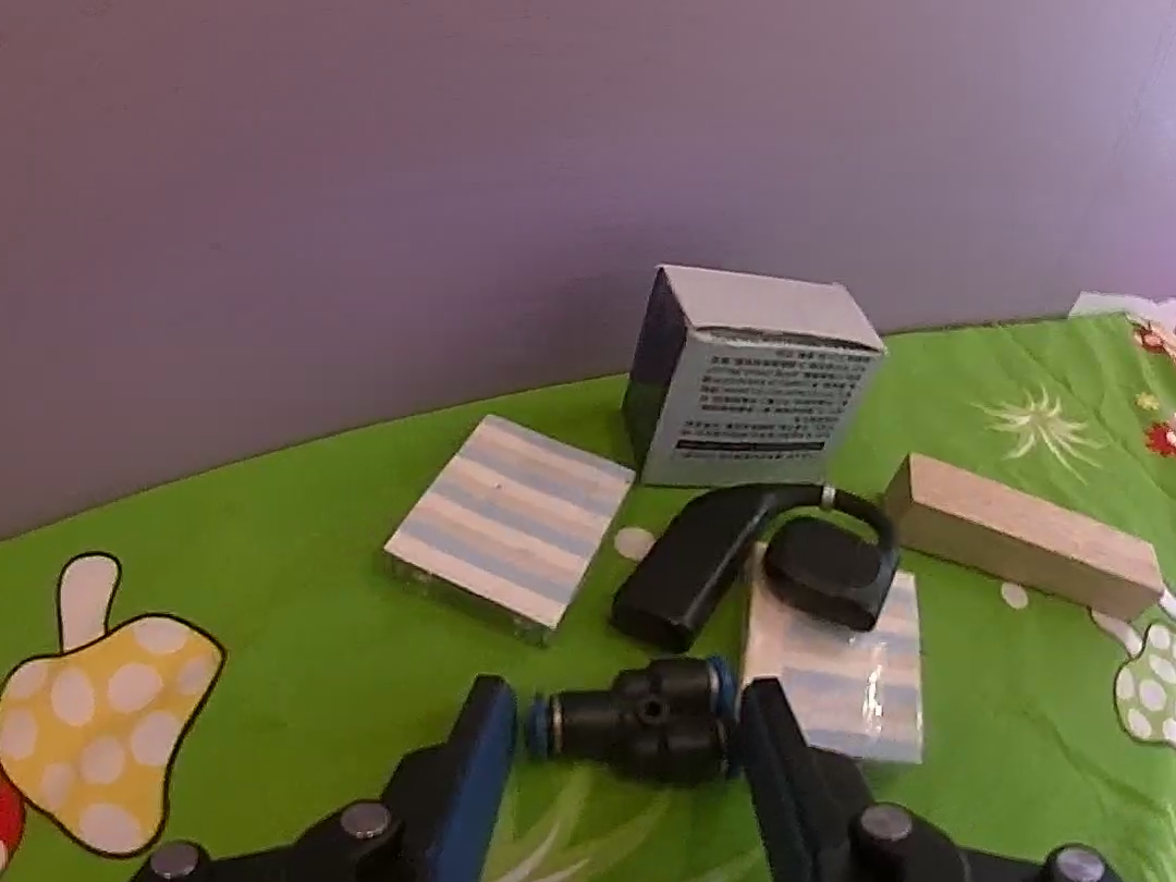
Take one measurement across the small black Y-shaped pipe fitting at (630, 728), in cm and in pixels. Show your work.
Real size ≈ 2.0 cm
Opposite edges: (628, 776), (634, 669)
Size in the image = √((634 - 628)² + (776 - 669)²) = 107 px
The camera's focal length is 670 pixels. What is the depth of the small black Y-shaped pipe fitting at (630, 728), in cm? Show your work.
Distance from the camera = focal length × real size / size in the image = 670 × 2.0 / 107 = 12.5 cm
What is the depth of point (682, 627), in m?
0.133
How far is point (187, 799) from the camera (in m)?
0.099
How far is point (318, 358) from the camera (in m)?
0.143
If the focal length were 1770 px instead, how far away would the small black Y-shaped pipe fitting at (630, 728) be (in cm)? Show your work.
Distance from the camera = focal length × real size / size in the image = 1770 × 2.0 / 107 = 33.1 cm
